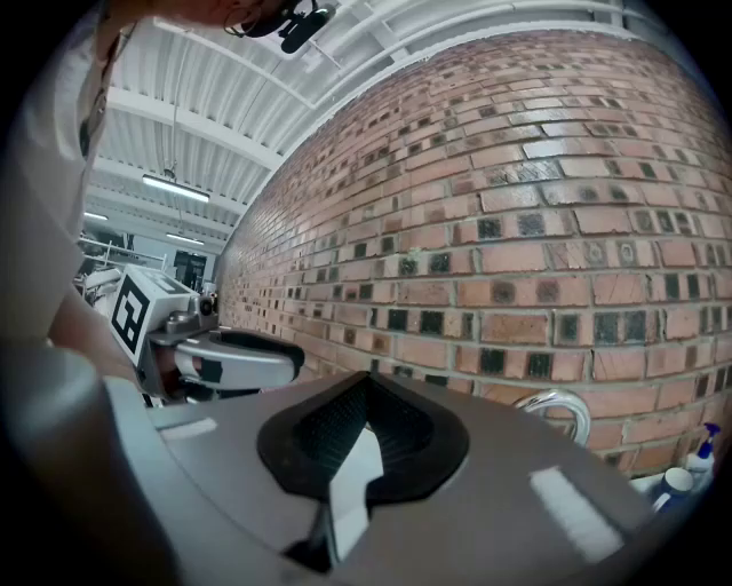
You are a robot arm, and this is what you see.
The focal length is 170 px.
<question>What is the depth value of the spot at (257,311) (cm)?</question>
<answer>101.3 centimeters</answer>
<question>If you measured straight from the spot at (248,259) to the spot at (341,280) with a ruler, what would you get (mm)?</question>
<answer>1449 millimeters</answer>
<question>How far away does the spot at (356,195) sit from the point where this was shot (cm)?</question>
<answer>54.3 centimeters</answer>
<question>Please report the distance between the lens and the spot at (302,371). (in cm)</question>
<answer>58.8 centimeters</answer>
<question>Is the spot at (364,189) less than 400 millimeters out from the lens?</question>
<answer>nope</answer>
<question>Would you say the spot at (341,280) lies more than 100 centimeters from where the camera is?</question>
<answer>nope</answer>
